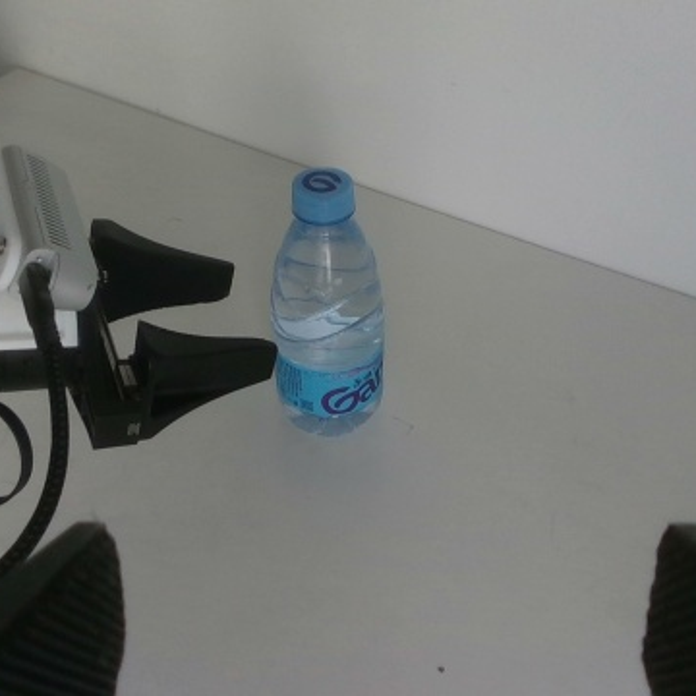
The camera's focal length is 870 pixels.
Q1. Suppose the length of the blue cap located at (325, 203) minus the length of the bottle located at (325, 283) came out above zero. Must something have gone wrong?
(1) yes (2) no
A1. 1

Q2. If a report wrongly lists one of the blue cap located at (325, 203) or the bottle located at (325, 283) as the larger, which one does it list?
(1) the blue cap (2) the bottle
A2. 1

